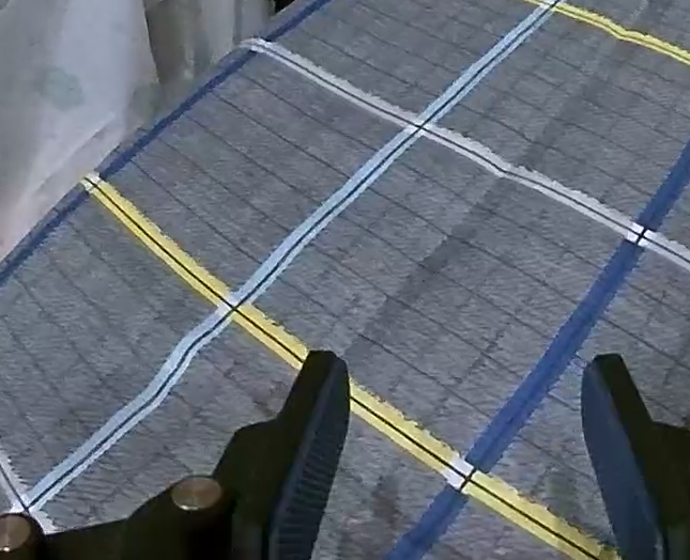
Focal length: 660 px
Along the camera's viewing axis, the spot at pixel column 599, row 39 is 28.1 centimetres out.
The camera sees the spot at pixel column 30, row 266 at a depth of 26.7 centimetres.
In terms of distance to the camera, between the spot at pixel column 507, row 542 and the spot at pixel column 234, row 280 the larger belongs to the spot at pixel column 234, row 280.
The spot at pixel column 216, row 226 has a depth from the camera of 26.0 centimetres.
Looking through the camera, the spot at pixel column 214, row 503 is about 8.2 centimetres away.
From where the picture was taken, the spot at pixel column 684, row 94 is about 25.4 centimetres away.
